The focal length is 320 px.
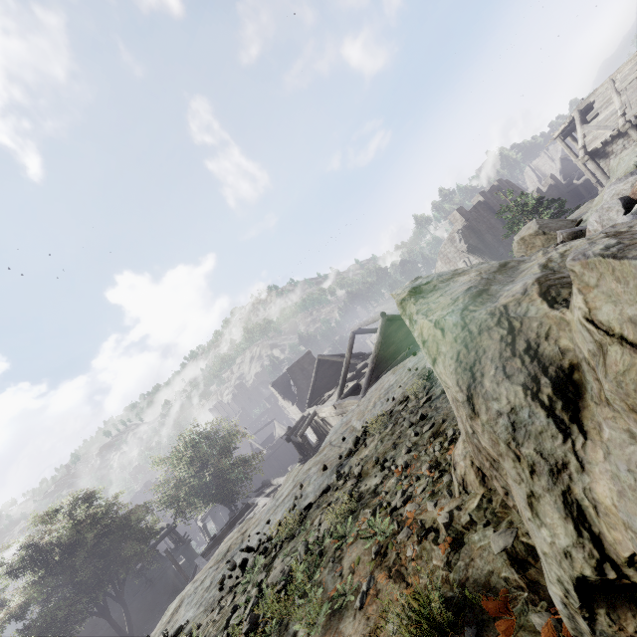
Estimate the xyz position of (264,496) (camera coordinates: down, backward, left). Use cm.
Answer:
(1252, -2244, 382)

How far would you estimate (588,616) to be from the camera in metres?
1.08

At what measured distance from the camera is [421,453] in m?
3.18

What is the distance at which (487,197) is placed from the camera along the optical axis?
119 feet

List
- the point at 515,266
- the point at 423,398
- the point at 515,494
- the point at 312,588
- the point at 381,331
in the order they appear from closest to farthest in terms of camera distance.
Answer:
the point at 515,494 < the point at 515,266 < the point at 312,588 < the point at 423,398 < the point at 381,331

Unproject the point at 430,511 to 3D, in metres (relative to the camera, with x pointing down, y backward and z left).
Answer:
(1.45, -2.39, -0.84)

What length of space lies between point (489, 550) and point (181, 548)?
3992 cm

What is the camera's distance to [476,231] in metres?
33.3

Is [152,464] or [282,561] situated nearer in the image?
[282,561]

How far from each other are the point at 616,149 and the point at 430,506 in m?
30.9

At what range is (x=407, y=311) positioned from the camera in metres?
2.15

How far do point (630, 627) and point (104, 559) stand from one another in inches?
1238

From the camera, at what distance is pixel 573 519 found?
3.40 ft

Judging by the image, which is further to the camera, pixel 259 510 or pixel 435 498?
pixel 259 510

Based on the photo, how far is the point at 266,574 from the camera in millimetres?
3443

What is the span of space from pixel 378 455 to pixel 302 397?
120 feet

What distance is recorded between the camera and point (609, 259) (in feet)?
2.84

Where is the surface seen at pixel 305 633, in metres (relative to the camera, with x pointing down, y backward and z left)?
(2.14, -2.17, 0.09)

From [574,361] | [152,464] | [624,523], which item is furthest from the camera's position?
[152,464]

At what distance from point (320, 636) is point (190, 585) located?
4.40 meters

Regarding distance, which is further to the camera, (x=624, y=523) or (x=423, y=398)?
(x=423, y=398)

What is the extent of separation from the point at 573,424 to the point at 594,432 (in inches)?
2.5

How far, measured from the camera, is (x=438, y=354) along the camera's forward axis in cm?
157
